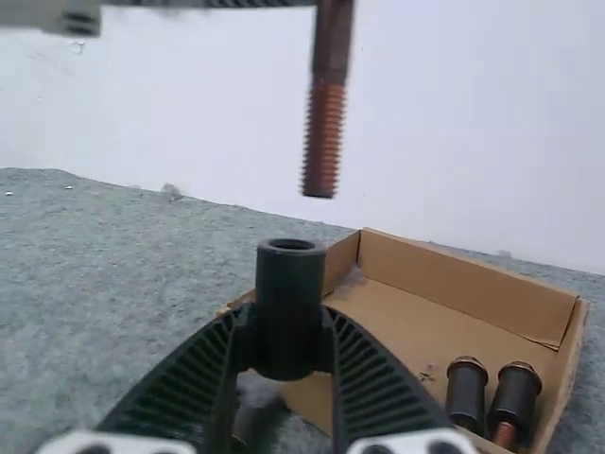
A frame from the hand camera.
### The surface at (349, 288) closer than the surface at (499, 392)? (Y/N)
N

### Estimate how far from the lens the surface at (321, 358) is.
about 118 mm

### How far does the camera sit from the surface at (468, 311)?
about 308 mm

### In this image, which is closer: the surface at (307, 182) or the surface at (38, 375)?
the surface at (307, 182)

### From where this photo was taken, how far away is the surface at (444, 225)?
about 447 mm

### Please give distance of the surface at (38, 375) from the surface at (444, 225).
about 369 mm

